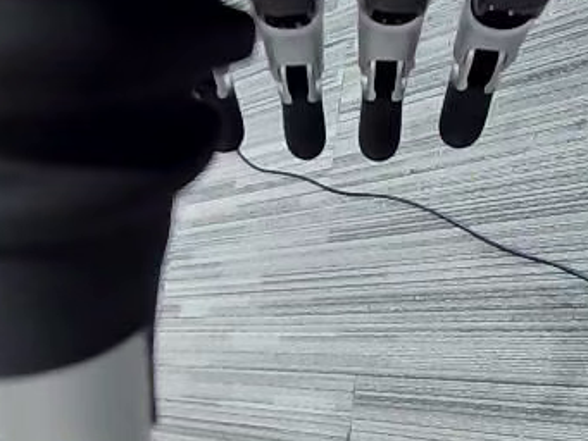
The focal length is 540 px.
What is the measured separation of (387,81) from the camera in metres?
0.17

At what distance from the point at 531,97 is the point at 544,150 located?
3.25 inches

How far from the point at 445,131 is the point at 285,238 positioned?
71.3cm

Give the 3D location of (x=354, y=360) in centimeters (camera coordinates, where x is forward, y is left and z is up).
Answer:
(72.2, -8.2, -19.3)

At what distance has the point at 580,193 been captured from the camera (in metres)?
0.61

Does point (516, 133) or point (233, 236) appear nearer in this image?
point (516, 133)

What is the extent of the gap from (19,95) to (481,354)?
0.64 m

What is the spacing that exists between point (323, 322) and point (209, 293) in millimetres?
251

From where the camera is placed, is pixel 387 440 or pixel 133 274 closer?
pixel 133 274

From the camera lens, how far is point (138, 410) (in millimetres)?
76

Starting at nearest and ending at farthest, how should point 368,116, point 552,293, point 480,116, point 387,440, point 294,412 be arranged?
point 480,116 < point 368,116 < point 552,293 < point 387,440 < point 294,412

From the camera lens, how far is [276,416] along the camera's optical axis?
0.77m

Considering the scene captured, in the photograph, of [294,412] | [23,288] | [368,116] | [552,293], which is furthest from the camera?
[294,412]

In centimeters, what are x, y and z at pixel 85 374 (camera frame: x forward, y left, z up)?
(6.8, 2.5, -1.9)

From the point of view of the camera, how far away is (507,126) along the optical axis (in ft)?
2.29

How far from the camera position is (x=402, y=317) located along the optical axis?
2.290 feet

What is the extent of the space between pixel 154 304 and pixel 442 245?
663mm

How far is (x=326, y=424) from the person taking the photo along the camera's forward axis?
2.346ft

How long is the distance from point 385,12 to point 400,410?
601 millimetres

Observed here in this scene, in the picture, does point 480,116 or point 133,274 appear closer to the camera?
point 133,274

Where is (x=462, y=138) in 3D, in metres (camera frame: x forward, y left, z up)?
(0.174, -0.056, 0.027)

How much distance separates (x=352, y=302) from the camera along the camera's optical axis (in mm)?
758

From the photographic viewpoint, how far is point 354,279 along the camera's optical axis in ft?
2.52
